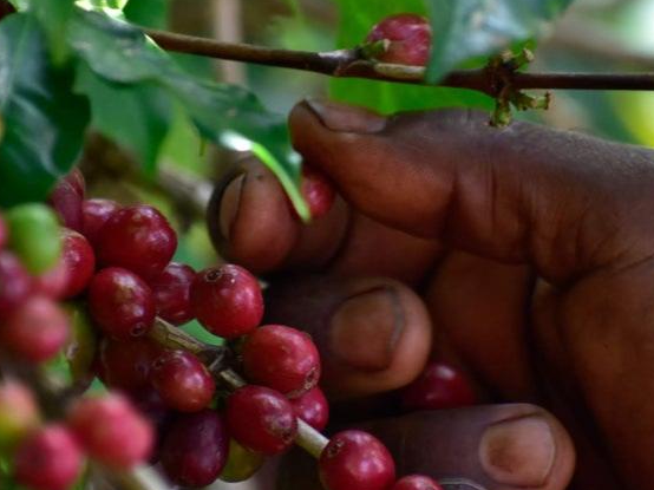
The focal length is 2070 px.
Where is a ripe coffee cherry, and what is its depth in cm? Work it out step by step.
Location: (111, 430)
Endpoints: (74, 404), (148, 456)
Apparent span = sqrt((148 - 74)**2 + (456 - 404)**2) = 90 px
Actual span ~ 1.3 cm
Distance = focal length * actual span / apparent span = 2070 * 1.3 / 90 = 29.9 cm
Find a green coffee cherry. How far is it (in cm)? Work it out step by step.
Location: (34, 236)
Endpoints: (24, 203), (46, 270)
Apparent span = sqrt((46 - 24)**2 + (270 - 203)**2) = 71 px
Actual span ~ 1.1 cm
Distance = focal length * actual span / apparent span = 2070 * 1.1 / 71 = 32.1 cm
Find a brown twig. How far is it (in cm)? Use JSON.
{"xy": [394, 72], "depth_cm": 41.2}
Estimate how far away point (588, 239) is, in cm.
45.4
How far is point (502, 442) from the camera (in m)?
0.458
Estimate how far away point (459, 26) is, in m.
0.345
